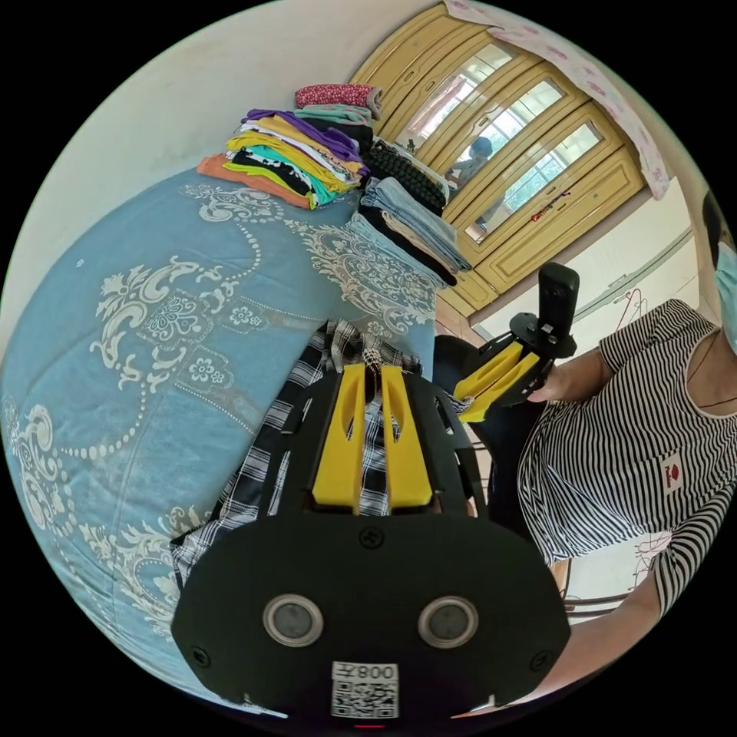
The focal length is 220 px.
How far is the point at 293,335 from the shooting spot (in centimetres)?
43.1

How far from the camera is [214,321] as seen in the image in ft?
1.161

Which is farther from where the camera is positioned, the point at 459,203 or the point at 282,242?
the point at 459,203

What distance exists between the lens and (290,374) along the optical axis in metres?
0.391

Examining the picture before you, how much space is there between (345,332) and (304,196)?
0.565 m

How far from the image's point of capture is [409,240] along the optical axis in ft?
2.305

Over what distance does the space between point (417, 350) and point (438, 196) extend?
0.907 meters

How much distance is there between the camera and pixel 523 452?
0.474 metres

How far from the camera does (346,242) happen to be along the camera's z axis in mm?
652

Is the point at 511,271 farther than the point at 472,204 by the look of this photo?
Yes

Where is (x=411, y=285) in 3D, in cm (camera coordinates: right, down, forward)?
(13.9, -32.0, 72.0)

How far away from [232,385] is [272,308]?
7.58 inches

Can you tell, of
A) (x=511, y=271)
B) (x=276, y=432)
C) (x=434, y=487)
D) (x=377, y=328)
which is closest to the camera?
(x=434, y=487)

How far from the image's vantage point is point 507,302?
195.2 cm

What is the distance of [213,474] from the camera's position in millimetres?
267

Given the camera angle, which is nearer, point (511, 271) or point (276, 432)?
point (276, 432)

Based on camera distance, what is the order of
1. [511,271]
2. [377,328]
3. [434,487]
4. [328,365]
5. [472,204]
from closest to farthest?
1. [434,487]
2. [328,365]
3. [377,328]
4. [472,204]
5. [511,271]

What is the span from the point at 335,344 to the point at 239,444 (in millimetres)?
275

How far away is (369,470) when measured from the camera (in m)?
0.385

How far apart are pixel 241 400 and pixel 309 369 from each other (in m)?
0.141

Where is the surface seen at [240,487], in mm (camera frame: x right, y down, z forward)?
(-198, 167, 264)

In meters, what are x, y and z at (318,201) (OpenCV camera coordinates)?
(-0.181, -0.595, 0.580)

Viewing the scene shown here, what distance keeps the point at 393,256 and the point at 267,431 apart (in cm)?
74.5
